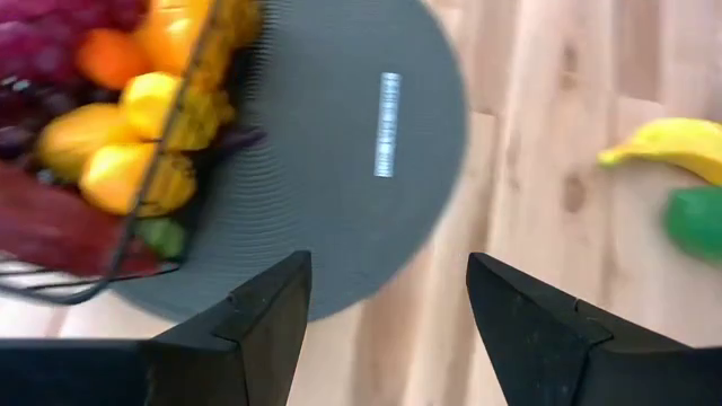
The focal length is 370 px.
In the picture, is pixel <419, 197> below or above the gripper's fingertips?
Above
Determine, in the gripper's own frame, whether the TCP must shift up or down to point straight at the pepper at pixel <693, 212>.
Down
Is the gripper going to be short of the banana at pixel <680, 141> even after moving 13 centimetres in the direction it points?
Yep
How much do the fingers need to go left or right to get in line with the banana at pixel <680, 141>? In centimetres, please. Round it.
23 centimetres to the right
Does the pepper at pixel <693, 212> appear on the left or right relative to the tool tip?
Right
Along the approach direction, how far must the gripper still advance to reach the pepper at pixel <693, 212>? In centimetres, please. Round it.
15 centimetres
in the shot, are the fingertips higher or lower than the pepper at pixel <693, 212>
Lower
